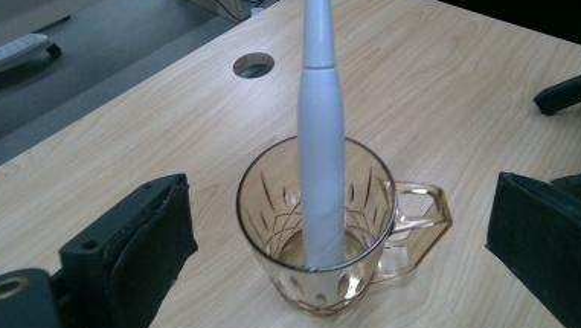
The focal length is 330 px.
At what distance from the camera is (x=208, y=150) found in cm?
31.9

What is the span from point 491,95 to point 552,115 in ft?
0.181

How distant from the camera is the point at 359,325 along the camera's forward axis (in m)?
0.212

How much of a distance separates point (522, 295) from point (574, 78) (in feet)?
0.635

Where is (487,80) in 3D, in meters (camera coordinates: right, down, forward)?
(0.204, -0.087, 0.335)

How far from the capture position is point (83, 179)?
1.032ft

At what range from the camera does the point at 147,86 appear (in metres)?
0.389

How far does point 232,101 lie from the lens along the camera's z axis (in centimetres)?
35.7

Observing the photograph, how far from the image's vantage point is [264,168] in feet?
0.592

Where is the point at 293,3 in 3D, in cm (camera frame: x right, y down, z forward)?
(0.5, -22.6, 46.9)

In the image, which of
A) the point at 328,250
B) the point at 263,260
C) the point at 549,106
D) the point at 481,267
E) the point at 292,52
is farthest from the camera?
the point at 292,52

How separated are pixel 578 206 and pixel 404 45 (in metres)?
0.358

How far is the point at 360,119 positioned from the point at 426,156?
2.82 inches

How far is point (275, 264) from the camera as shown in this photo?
140 millimetres

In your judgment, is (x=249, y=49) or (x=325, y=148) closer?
(x=325, y=148)

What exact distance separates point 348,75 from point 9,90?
1.639 metres

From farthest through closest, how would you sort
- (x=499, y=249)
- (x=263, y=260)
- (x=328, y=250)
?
(x=328, y=250) > (x=263, y=260) > (x=499, y=249)

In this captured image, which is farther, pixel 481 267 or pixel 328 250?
pixel 481 267

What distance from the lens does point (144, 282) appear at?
0.069 metres

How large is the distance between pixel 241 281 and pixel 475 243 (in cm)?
17.1

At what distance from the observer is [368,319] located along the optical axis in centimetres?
21.3

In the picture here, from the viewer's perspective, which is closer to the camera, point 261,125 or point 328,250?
point 328,250

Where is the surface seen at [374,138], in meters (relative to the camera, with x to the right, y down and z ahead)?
(0.078, -0.024, 0.304)
